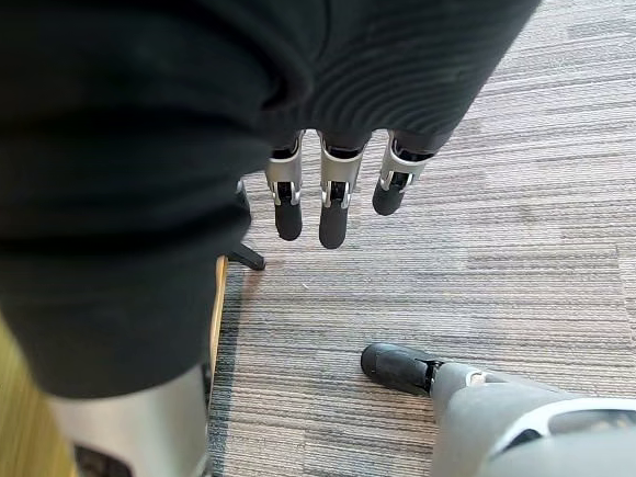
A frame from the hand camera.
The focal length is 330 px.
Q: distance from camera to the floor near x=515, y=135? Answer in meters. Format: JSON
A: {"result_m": 0.552}
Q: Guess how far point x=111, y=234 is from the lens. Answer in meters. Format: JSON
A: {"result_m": 0.044}
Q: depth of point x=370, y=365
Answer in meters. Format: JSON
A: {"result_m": 0.494}
